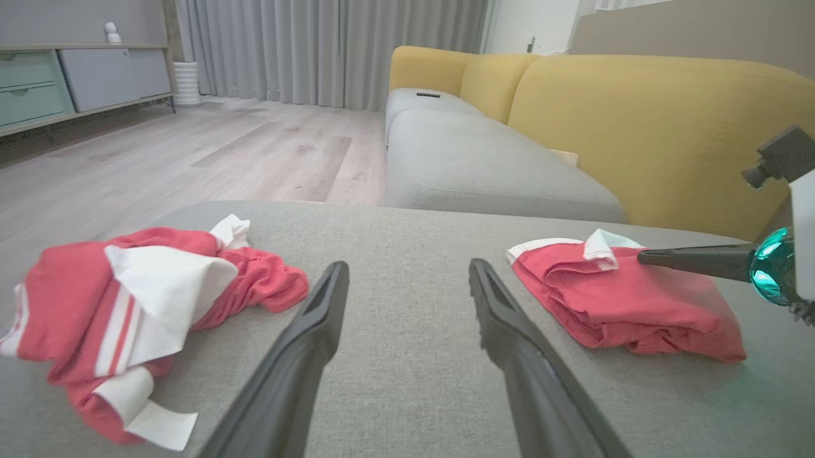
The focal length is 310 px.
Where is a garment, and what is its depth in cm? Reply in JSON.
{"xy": [117, 294], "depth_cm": 19.4}
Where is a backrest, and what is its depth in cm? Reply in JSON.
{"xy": [493, 72], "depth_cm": 192.3}
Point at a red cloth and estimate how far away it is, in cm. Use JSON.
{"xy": [652, 309], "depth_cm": 23.8}
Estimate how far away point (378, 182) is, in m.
1.655
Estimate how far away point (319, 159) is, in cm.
188.2
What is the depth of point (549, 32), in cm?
190.3
